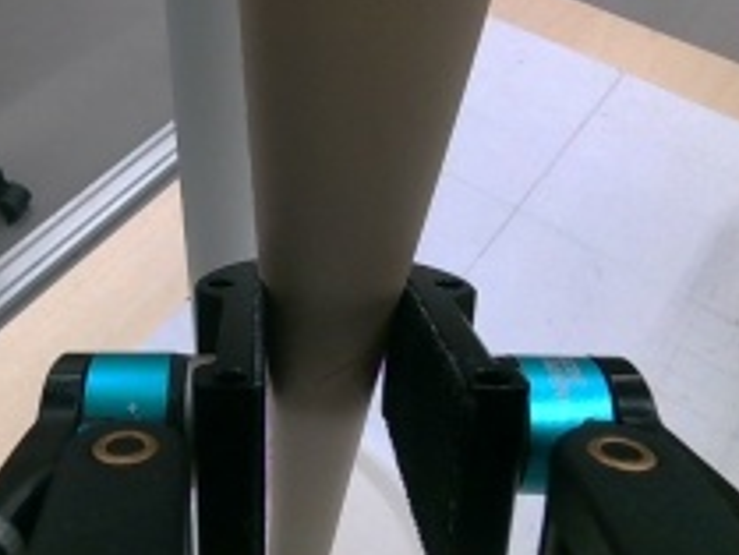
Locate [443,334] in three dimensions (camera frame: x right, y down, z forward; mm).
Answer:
(8, 7, 90)

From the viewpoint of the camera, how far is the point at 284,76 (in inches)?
2.81

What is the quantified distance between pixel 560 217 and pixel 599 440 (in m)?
0.502

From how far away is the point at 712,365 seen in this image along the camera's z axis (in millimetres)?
502

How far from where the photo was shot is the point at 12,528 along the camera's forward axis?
2.50 inches

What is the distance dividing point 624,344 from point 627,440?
0.447 metres

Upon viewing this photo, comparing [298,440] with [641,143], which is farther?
[641,143]

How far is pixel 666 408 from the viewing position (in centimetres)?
47.8

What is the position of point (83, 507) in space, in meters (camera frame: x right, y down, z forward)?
(-0.023, 0.019, 0.059)

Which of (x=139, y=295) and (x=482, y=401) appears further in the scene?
(x=139, y=295)

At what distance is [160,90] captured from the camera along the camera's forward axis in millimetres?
1542

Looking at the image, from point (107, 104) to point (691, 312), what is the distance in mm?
1279

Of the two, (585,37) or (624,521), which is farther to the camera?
(585,37)

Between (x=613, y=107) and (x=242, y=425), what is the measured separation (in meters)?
0.616

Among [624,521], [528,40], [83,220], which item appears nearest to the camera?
[624,521]

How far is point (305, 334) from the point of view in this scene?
0.332 feet

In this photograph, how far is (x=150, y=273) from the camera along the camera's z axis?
0.490m

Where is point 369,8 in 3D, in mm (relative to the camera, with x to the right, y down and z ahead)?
(0, -22, 65)

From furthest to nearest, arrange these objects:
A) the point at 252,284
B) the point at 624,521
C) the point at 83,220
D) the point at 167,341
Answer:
the point at 83,220 > the point at 167,341 > the point at 252,284 > the point at 624,521

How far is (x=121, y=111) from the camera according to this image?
1.493 m

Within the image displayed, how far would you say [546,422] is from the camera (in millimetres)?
82

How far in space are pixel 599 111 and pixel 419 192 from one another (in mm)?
589

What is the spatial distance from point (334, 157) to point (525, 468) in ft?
0.124
